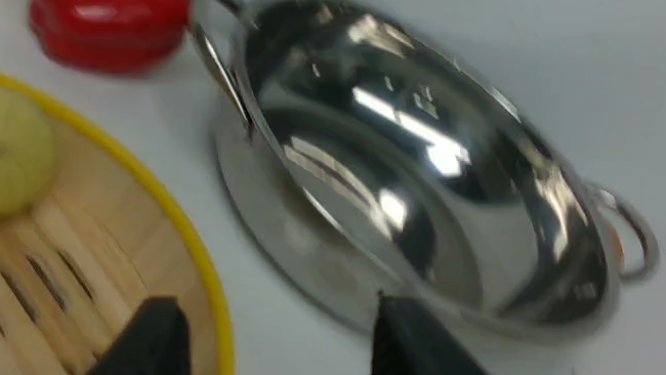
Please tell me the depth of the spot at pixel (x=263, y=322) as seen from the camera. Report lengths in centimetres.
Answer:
around 45.6 cm
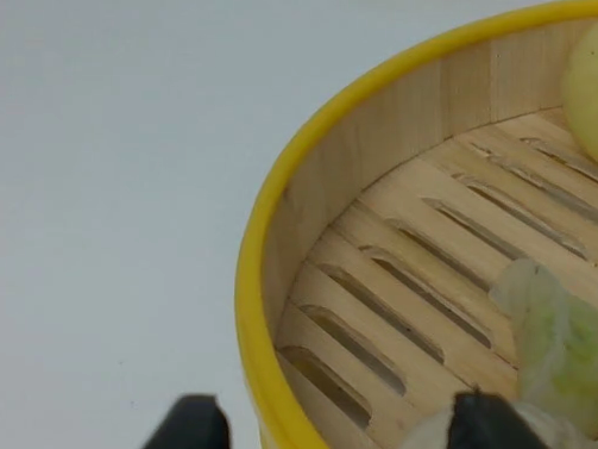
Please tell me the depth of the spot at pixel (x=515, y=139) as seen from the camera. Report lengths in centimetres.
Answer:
around 34.9 cm
